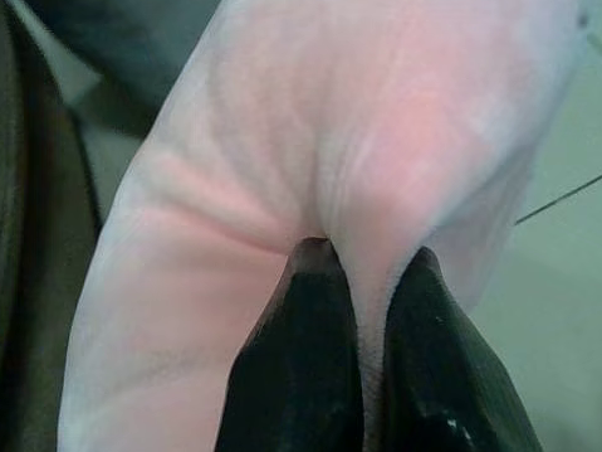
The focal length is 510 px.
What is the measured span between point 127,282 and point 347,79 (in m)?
0.069

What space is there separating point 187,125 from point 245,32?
0.087 feet

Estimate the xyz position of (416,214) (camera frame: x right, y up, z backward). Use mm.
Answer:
(17, 2, -74)

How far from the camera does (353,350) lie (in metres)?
0.065

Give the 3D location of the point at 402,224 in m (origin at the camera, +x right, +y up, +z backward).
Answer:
(0.014, 0.000, -0.073)

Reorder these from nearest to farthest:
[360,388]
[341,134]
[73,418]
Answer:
[360,388], [341,134], [73,418]

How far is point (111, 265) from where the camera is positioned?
12.9 cm

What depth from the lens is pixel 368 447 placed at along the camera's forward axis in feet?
0.222

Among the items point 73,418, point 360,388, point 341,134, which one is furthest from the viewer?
point 73,418

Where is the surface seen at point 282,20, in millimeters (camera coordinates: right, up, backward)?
(-4, 47, -116)

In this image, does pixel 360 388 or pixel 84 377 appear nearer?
pixel 360 388

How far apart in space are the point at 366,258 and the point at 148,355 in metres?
0.061

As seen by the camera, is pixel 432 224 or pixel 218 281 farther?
pixel 218 281

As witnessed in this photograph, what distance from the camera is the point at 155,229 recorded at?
0.405ft

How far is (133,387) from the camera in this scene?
0.358ft

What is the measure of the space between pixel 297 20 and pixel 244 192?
0.132ft

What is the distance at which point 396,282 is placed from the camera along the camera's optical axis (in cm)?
7.0

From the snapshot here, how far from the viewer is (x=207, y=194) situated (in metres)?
0.118

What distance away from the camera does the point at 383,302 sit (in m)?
0.070

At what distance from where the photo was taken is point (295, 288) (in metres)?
0.069

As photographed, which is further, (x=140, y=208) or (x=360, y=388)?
(x=140, y=208)

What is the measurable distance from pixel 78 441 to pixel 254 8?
106 millimetres
